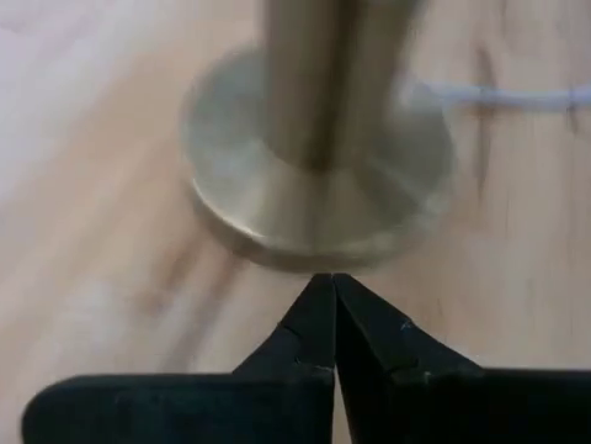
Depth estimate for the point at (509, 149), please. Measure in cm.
16.3 cm
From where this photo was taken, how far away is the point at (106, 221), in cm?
13.5 cm
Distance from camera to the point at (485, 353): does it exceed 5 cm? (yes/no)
Yes
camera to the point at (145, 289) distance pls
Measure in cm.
12.3 cm
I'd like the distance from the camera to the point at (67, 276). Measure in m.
0.124 m
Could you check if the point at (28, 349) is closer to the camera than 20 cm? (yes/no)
Yes
